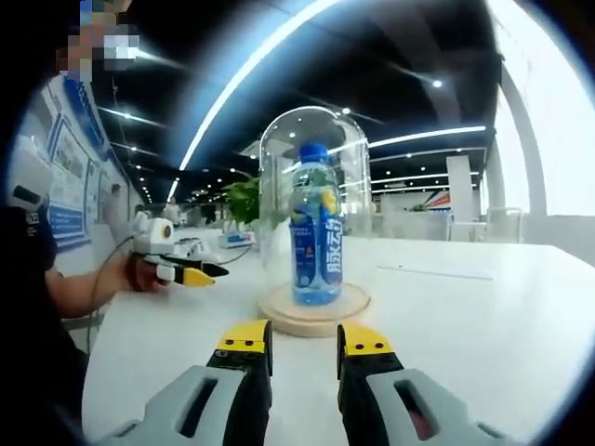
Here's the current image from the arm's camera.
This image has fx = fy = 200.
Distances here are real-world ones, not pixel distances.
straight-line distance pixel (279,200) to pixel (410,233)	1090mm
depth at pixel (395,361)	61mm
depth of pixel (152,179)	4222mm
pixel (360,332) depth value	90mm
